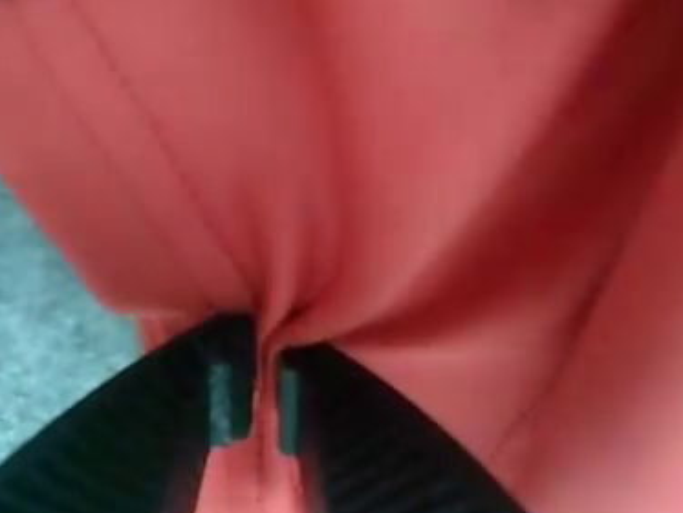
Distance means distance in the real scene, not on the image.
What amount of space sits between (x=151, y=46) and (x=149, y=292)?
36mm

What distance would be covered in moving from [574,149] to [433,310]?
28 millimetres

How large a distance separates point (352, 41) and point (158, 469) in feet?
0.173

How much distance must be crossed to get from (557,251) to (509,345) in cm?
1.6

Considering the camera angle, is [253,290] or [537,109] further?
[253,290]

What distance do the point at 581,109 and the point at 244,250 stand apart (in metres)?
0.043

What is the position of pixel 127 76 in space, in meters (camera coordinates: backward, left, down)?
(-0.086, 0.023, -0.019)

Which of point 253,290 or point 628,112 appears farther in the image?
point 253,290

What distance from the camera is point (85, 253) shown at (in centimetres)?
10.5

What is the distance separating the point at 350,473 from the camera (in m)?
0.098

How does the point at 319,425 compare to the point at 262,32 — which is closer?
the point at 262,32

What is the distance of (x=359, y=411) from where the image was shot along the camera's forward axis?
107mm

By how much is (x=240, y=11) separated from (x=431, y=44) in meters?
0.019

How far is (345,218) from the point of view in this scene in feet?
0.320

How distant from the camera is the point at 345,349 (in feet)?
0.378

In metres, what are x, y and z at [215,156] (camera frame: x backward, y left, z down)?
(-0.092, 0.014, -0.011)

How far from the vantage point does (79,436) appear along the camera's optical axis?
0.098 m

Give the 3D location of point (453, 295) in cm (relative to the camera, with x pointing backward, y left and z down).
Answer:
(-10.5, -1.4, 0.5)

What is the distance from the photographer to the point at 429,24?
3.14 inches

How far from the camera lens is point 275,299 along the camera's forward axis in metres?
0.107

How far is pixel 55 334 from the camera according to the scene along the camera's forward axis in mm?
119
